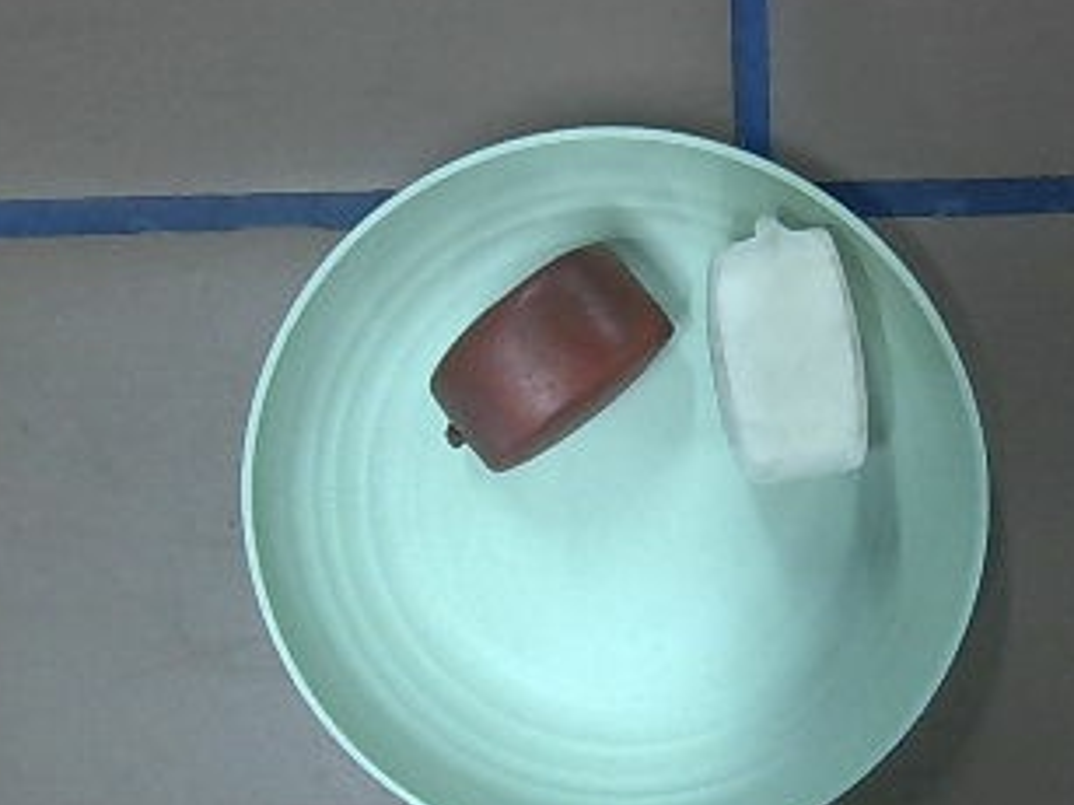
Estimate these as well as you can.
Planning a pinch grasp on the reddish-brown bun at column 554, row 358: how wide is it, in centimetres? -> 4 cm
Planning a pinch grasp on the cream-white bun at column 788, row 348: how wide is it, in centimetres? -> 4 cm
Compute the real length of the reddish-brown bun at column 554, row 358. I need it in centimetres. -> 6 cm
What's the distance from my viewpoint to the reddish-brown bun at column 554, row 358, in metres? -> 0.41 m
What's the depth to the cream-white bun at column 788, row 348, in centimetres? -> 41 cm
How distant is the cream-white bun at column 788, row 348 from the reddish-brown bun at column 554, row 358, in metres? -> 0.06 m
